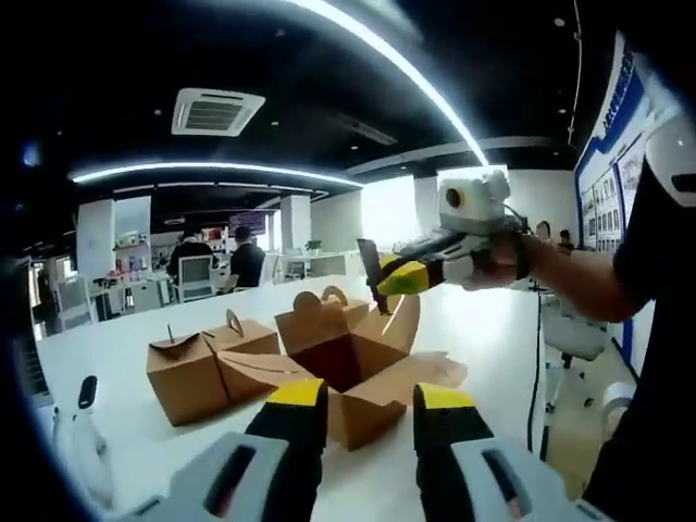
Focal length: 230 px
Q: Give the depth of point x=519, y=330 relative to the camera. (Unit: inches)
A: Around 17.2 in.
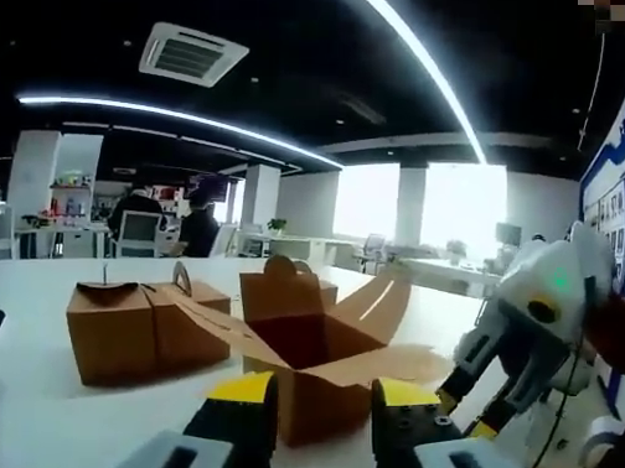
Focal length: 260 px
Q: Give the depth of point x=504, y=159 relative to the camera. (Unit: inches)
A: Around 137.4 in.
